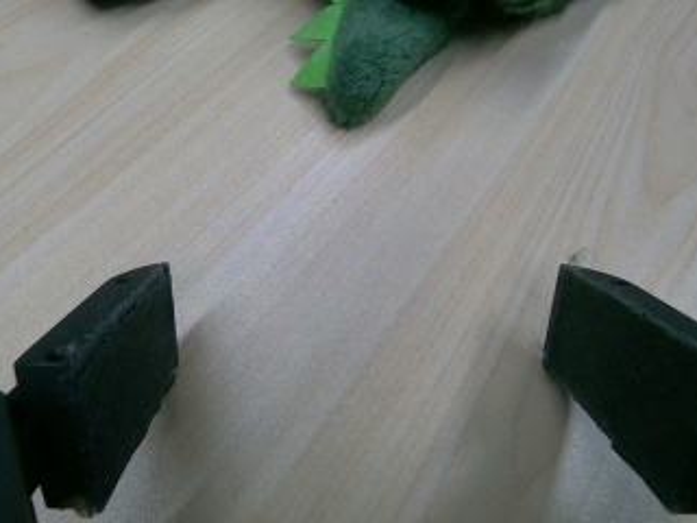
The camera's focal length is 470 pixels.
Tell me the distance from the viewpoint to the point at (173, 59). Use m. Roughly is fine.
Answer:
Its depth is about 0.14 meters.
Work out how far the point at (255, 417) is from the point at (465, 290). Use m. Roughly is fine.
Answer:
Just about 0.06 meters.
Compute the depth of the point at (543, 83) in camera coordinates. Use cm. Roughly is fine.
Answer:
Maybe 15 centimeters.
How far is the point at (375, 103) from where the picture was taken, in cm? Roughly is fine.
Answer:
Looks like 13 centimeters.
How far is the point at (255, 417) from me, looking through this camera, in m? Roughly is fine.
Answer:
It's 0.10 meters away.
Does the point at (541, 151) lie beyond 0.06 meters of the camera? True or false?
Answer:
True
